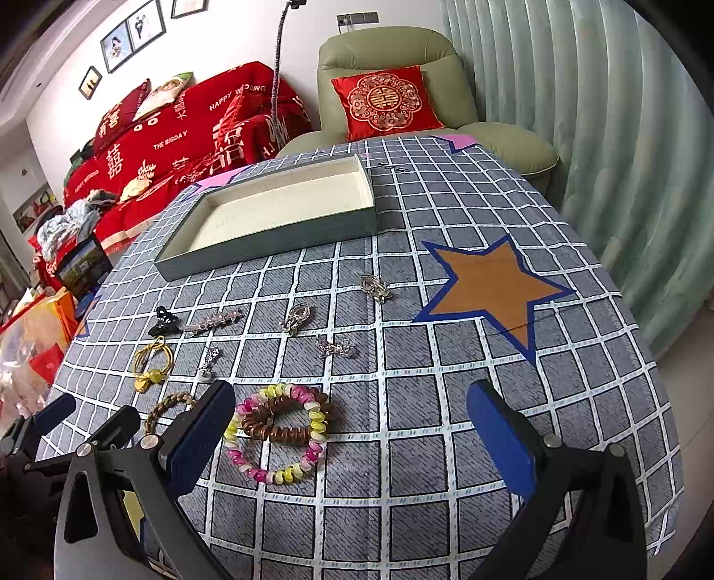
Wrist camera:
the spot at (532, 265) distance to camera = 0.23 metres
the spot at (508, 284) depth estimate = 0.22 metres
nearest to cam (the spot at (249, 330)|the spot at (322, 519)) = the spot at (322, 519)
